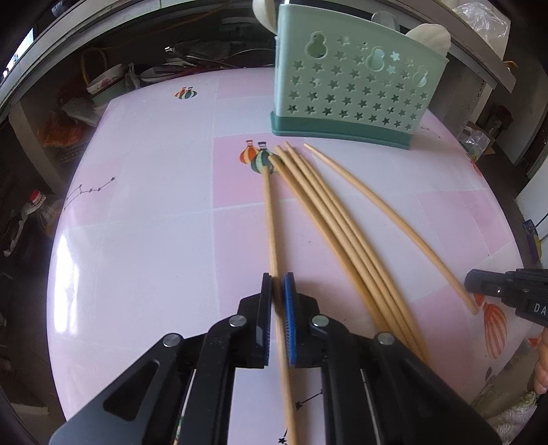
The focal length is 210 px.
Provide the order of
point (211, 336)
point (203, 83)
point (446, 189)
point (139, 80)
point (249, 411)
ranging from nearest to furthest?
point (211, 336), point (249, 411), point (446, 189), point (203, 83), point (139, 80)

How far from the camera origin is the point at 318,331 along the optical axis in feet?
0.23

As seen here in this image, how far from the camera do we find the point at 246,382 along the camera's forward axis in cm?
9.7

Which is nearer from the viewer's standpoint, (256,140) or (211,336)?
(211,336)

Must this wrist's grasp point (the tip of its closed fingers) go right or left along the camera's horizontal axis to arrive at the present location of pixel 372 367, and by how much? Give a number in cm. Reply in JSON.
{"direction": "right", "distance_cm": 3.6}

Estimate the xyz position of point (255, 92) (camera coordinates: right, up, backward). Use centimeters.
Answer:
(-2.9, 21.0, -26.9)

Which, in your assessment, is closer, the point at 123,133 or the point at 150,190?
the point at 150,190

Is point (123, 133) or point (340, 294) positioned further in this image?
point (123, 133)

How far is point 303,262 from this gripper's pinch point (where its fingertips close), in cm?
2.6

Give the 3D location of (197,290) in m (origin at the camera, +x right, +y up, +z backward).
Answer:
(-0.049, -0.038, -0.124)

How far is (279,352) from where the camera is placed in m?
0.11

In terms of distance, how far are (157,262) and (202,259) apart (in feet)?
0.11

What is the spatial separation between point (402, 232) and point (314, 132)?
13.8 cm

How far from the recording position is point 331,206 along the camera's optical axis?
15.8 centimetres

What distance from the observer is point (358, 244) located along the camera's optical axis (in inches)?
5.64

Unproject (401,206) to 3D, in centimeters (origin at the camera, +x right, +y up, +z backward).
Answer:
(12.0, 2.3, -17.2)

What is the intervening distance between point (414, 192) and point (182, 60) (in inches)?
21.58

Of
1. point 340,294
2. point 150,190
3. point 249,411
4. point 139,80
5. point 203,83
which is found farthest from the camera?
point 139,80

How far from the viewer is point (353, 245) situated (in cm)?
14.3

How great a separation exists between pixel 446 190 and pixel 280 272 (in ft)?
0.75

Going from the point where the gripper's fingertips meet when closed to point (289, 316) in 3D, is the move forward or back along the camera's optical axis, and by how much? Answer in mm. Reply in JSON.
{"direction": "back", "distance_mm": 48}

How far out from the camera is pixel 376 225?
15.8cm

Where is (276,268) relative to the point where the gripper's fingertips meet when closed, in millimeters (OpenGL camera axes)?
(2, 10, -3)

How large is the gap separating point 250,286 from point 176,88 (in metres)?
0.36

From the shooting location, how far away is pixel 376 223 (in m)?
0.16

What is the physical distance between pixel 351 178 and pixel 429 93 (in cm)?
15.4

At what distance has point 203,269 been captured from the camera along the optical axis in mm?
132
